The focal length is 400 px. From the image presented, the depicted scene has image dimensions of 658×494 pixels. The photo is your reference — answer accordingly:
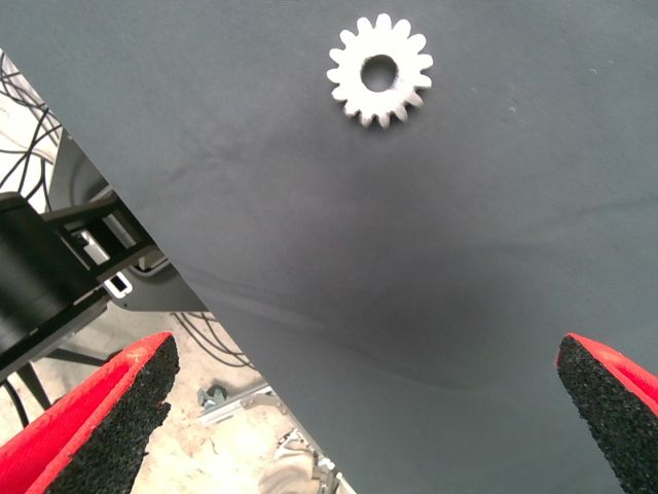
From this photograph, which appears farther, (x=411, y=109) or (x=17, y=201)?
(x=17, y=201)

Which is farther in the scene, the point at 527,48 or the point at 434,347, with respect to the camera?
the point at 434,347

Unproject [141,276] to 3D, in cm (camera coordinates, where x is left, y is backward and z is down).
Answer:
(45.1, -92.9, 5.1)

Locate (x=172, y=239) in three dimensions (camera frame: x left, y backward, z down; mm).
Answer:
(92, -227, -9)

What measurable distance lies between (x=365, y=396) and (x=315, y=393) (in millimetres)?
31

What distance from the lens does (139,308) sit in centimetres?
98.8

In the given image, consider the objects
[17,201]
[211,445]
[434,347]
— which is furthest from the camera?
[211,445]

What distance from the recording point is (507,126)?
0.179m

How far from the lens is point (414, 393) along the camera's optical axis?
0.235 m

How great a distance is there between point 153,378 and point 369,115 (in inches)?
5.09

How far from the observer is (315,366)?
0.786 feet

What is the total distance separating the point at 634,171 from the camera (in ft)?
0.577

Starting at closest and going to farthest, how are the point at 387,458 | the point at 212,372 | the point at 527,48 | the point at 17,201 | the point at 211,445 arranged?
the point at 527,48 → the point at 387,458 → the point at 17,201 → the point at 212,372 → the point at 211,445

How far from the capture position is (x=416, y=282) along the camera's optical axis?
0.690ft

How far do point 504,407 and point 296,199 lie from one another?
0.554 feet

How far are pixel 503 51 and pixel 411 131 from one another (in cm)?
5.0

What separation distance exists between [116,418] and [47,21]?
0.215 meters

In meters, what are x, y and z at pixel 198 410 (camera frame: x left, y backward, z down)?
(0.538, -1.586, 0.626)

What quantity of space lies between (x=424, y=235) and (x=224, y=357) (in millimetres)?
1392

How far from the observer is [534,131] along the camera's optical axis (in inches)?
6.99

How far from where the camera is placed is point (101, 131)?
21.0 centimetres

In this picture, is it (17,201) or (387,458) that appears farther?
(17,201)

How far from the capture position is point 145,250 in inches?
28.59
